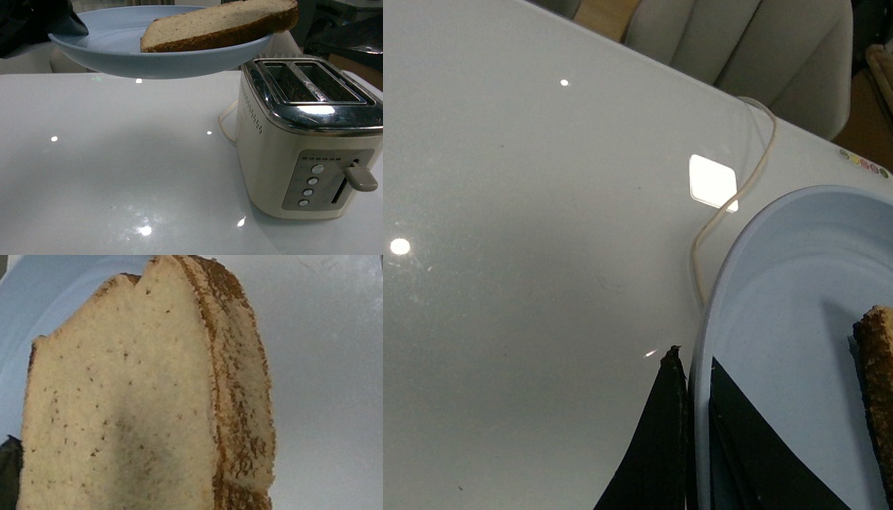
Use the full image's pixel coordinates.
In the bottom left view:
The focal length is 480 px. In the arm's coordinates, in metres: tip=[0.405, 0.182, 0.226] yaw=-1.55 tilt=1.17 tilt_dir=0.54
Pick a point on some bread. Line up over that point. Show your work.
Bread: pixel (147, 440)
Going straight down, the gripper lands at: (189, 444)
Gap right in the image: about -0.016 m
Gap up in the image: about 0.003 m
Image right, in the arm's axes = (cos(yaw), sin(yaw)) = (cos(-1.55), sin(-1.55)) = (0.021, -1.000)
Image up, in the arm's axes = (-sin(yaw), cos(yaw)) = (1.000, 0.021)
Move = gap right * image right + gap up * image up = -0.016 * (0.021, -1.000) + 0.003 * (1.000, 0.021) = (0.003, 0.016) m
Goal = tip + move = (0.405, 0.182) + (0.003, 0.016) = (0.408, 0.198) m
Length of the move = sqrt(0.003^2 + 0.016^2) = 0.016 m
Lined up before moving (within 0.02 m)? 0.016 < 0.02, so yes
